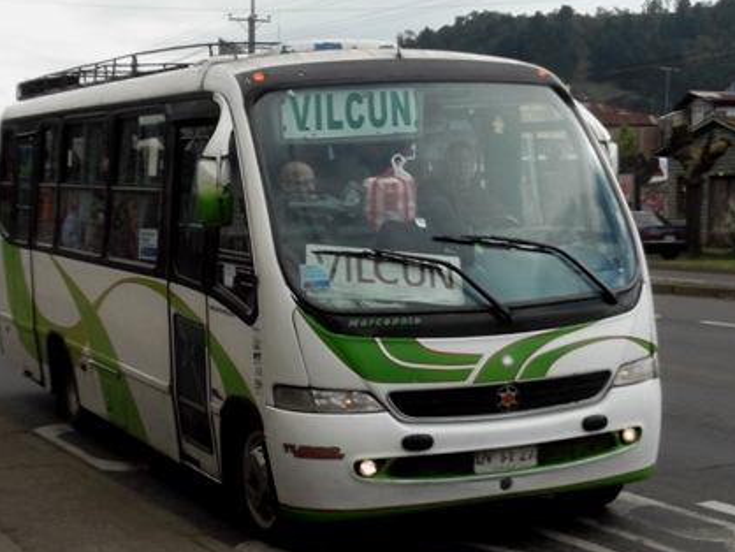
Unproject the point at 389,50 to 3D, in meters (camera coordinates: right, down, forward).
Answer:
(0.12, -1.28, 8.19)

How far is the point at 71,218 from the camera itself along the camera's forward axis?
35.1ft

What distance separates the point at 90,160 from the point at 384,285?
3.97 metres

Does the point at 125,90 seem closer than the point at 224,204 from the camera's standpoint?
No

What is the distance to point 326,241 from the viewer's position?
7168 mm

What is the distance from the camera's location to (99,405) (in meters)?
10.3

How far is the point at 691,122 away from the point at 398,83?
183ft

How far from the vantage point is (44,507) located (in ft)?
28.6

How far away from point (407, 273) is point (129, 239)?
2.80 meters

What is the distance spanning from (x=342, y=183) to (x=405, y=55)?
1.11 meters

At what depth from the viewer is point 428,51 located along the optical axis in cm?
822

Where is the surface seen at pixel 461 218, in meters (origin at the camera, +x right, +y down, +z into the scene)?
(0.48, -0.29, 7.35)

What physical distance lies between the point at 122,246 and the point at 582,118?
3.19 metres

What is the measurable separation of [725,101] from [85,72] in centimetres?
5117

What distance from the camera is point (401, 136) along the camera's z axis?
7523mm

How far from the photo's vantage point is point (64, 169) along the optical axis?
1096cm

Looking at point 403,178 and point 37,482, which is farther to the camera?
point 37,482

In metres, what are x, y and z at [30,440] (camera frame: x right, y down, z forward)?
(-2.59, 1.26, 11.08)

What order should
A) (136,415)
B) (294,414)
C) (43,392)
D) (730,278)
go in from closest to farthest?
(294,414), (136,415), (43,392), (730,278)

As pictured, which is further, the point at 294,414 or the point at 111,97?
the point at 111,97

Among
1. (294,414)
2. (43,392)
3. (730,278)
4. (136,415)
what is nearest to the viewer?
(294,414)

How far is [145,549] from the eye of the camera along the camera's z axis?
25.0ft

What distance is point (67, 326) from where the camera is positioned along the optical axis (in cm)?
1093
